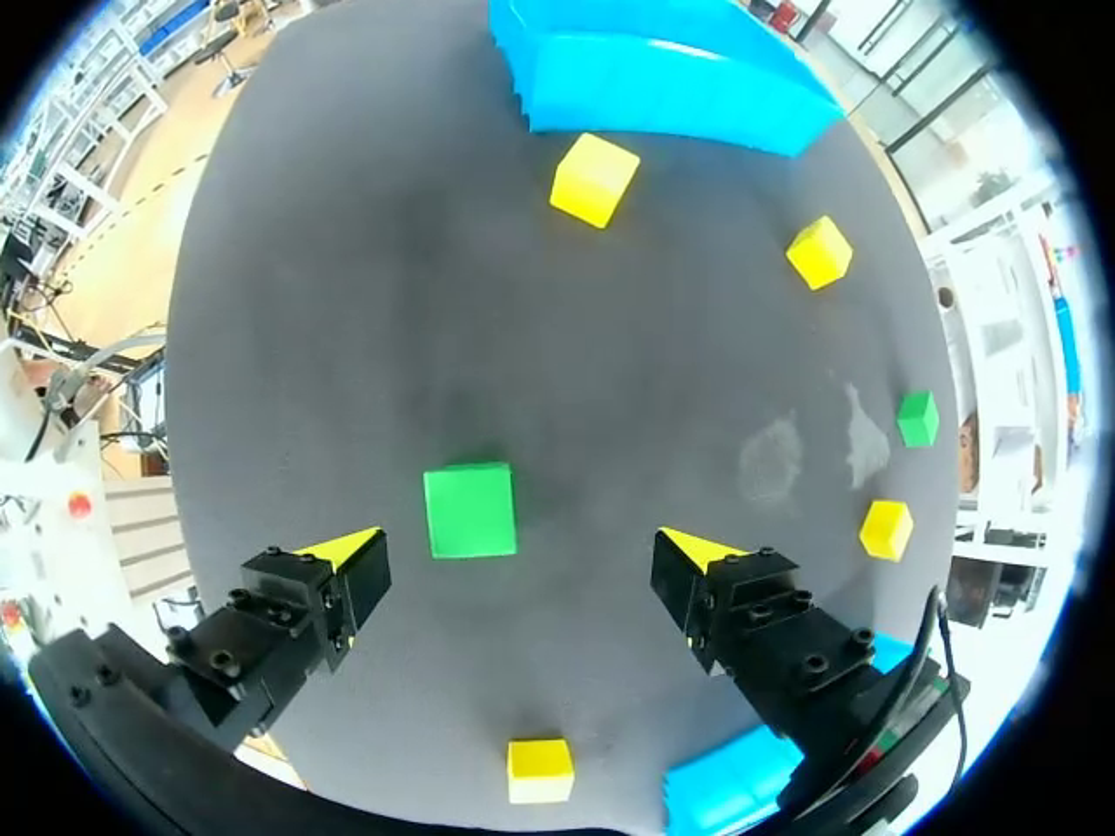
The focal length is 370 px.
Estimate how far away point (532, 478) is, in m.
0.146
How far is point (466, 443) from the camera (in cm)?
14.6
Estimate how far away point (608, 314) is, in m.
0.155
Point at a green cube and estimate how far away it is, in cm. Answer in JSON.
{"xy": [473, 509], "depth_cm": 11.5}
